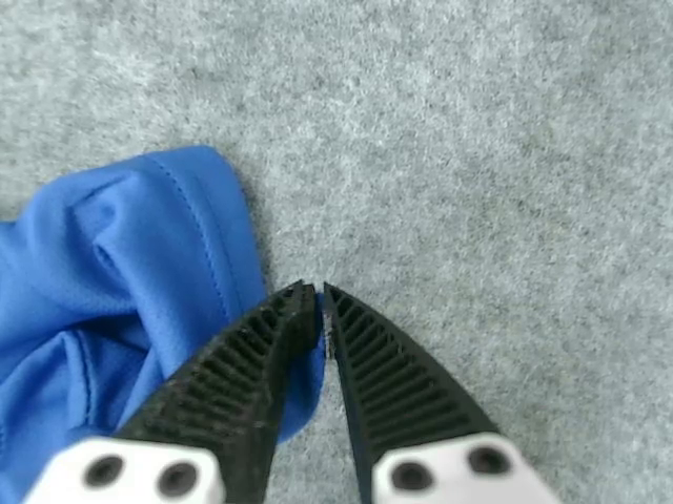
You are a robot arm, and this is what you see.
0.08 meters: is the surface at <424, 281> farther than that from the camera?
Yes.
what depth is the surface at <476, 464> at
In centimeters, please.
7.8 centimeters.
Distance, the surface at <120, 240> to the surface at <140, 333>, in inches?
1.2 inches.
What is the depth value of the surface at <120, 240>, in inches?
4.6 inches.
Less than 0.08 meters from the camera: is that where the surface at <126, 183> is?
No.
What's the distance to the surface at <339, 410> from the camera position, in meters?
0.150 meters.
